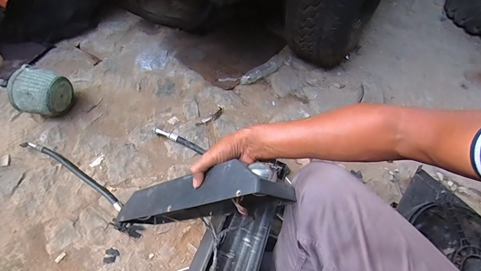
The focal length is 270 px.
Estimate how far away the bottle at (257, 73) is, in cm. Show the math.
Edge pixels: (240, 82), (277, 64)
Physical size: about 19.7 cm
Size in the image = sqrt((277 - 240)^2 + (82 - 64)^2) = 41 px
Distance = focal length * physical size / size in the image = 270 * 19.7 / 41 = 129.7 cm
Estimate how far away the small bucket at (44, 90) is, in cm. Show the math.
Edge pixels: (6, 90), (73, 90)
Physical size: about 25.3 cm
Size in the image = 73 - 6 = 67 px
Distance = focal length * physical size / size in the image = 270 * 25.3 / 67 = 102.0 cm
